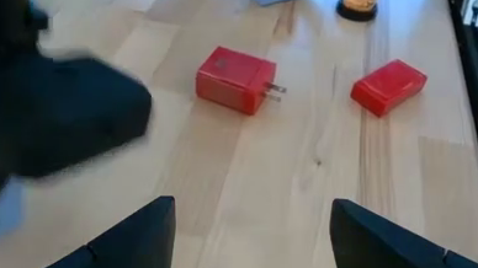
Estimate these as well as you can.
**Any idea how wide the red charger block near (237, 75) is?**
2.3 in

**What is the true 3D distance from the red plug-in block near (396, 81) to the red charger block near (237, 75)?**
5.5 in

